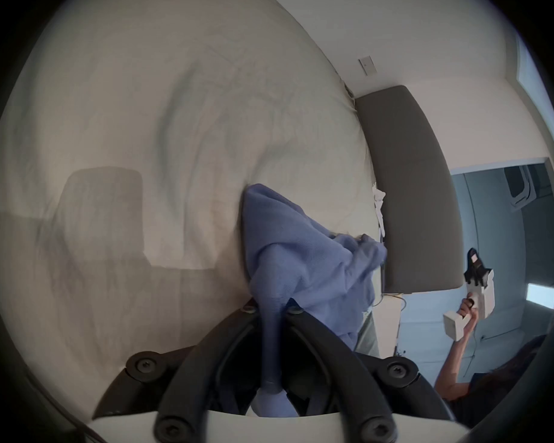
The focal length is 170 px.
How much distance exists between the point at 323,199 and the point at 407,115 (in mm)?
1234

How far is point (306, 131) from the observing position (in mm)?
251

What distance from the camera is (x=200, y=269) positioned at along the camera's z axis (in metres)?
0.115

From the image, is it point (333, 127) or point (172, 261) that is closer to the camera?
point (172, 261)

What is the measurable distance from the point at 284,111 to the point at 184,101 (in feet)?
0.483

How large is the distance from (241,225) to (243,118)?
0.109m

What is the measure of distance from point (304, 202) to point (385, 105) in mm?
1365

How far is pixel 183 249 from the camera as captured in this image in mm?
108

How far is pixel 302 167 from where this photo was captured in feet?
0.751

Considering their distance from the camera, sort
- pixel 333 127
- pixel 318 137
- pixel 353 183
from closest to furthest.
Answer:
1. pixel 318 137
2. pixel 333 127
3. pixel 353 183

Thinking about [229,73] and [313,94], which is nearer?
[229,73]

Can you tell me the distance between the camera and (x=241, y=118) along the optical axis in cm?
15.0

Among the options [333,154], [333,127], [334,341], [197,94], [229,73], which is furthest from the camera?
[333,127]

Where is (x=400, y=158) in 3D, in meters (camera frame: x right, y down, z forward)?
(0.777, -0.399, 0.848)

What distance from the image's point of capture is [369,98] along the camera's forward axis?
3.388 feet

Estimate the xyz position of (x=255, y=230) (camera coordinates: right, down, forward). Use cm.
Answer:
(-1.7, 0.7, 13.7)

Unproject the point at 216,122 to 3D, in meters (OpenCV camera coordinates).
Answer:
(-0.053, -0.088, 0.129)

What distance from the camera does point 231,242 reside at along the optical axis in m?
0.136

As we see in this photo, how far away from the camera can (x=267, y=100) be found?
182 mm

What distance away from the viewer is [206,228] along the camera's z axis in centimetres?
12.2

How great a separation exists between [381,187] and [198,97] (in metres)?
1.085

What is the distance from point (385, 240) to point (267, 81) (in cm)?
97.8

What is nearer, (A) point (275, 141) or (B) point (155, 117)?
(B) point (155, 117)
